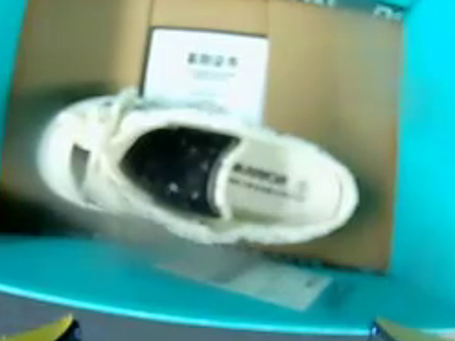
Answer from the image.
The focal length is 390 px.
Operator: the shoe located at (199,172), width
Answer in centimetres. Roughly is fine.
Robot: roughly 8 cm
